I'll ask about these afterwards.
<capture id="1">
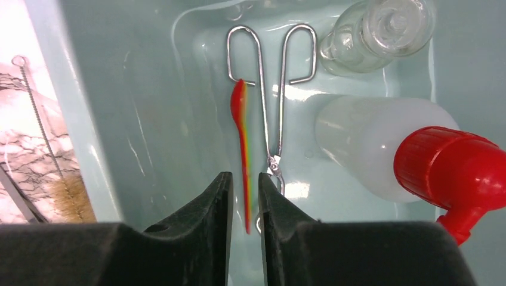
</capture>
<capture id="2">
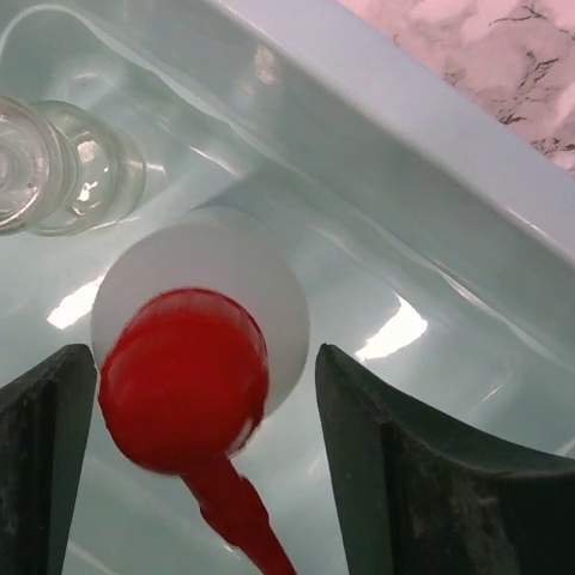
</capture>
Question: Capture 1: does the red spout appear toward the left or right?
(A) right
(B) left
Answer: (A) right

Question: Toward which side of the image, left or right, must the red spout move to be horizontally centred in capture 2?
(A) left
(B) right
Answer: (B) right

